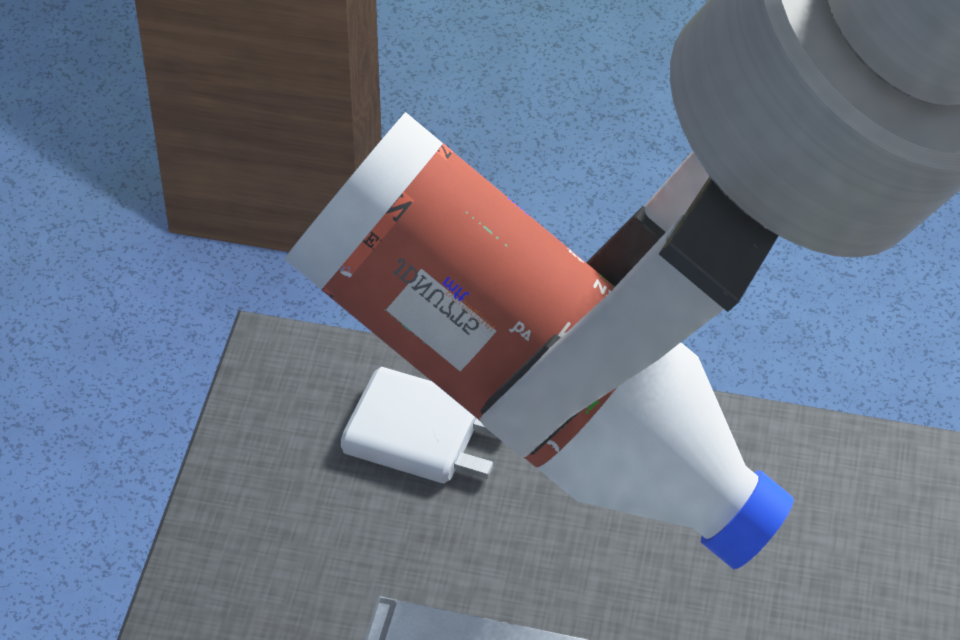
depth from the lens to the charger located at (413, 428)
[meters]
roughly 0.94 metres
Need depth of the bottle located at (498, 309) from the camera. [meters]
roughly 0.69 metres
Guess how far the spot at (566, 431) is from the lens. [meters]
roughly 0.70 metres
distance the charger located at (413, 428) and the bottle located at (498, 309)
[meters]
roughly 0.25 metres
